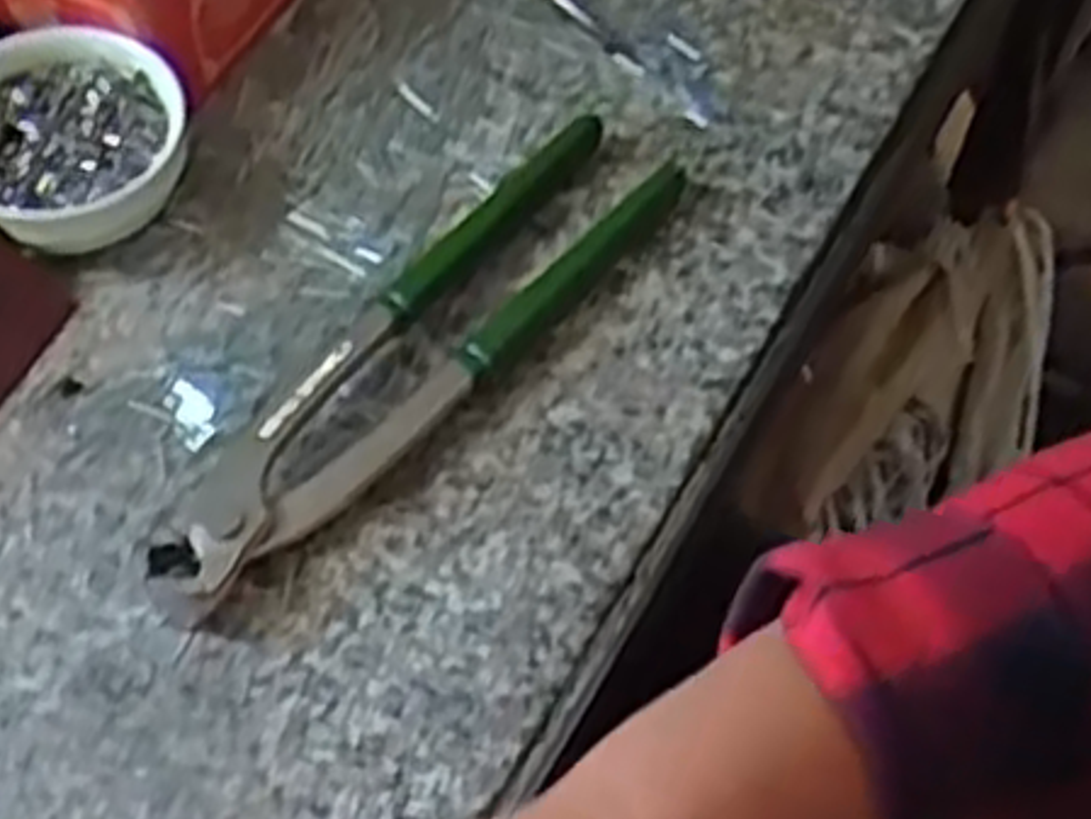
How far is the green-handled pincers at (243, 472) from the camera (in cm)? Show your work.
Edges: (182, 625), (673, 161)
True size ≈ 18.5 cm
Apparent size = √((673 - 182)² + (625 - 161)²) = 676 px
Focal length ≈ 1530 px
Distance from the camera = focal length · true size / apparent size = 1530 · 18.5 / 676 = 41.9 cm
